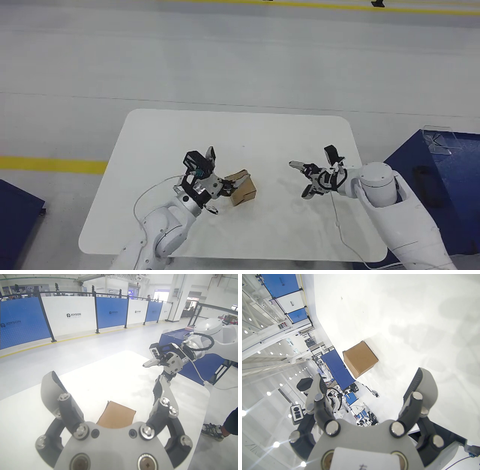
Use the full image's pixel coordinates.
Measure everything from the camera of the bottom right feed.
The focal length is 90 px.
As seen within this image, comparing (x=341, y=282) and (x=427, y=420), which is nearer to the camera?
(x=427, y=420)

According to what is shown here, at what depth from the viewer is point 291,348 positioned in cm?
533.2

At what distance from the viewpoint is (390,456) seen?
0.044 metres

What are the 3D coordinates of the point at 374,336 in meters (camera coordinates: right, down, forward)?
(0.028, -0.086, 0.244)

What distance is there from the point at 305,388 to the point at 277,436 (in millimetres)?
4824

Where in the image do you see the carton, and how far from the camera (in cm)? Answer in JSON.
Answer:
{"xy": [361, 361], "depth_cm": 28.0}

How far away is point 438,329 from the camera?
12.2 cm

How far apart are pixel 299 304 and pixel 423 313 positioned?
547.0cm

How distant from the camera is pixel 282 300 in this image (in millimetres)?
3124

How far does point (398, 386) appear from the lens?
282mm

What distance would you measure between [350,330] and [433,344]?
282mm

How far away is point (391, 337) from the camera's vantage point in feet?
0.654

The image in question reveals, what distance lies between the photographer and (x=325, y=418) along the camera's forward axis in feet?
0.219

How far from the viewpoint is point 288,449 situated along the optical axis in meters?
3.007

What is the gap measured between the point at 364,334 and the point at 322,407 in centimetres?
24.9

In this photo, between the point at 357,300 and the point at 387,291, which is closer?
the point at 387,291

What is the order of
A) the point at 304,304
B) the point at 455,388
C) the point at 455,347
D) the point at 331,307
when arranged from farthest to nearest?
the point at 304,304 > the point at 331,307 > the point at 455,388 > the point at 455,347

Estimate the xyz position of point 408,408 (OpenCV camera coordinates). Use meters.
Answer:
(0.033, 0.031, 0.067)
